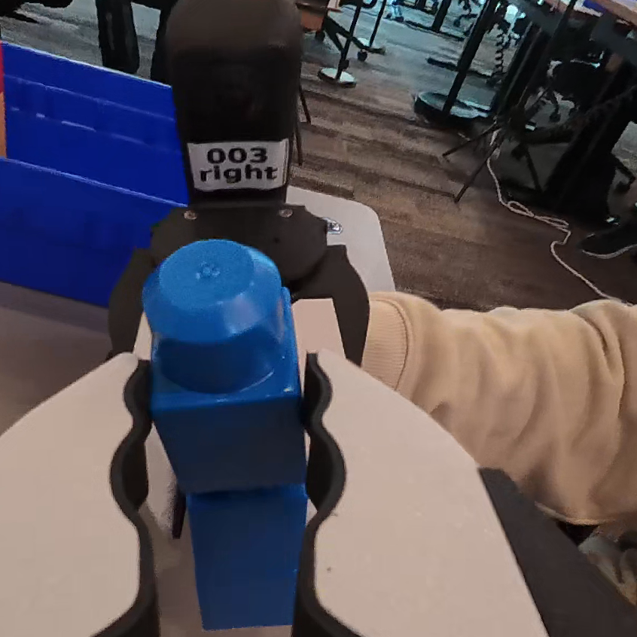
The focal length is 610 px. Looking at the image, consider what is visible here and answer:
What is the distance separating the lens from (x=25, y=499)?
0.078 meters

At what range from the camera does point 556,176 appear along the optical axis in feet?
10.467

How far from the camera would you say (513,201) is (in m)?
3.151

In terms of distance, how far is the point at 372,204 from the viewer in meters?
2.679

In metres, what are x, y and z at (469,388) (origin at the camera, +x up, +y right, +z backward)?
(-0.052, 0.098, -0.427)

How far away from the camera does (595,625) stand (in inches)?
2.77

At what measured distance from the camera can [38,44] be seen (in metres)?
3.003

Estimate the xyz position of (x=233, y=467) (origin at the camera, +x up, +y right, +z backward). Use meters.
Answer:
(-0.033, -0.019, -0.127)

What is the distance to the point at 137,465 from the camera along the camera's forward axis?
3.74 inches

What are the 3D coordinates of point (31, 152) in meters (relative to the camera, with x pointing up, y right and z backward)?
(0.153, -0.275, -0.568)

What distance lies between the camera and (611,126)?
3.006 m

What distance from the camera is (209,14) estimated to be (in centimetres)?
20.4
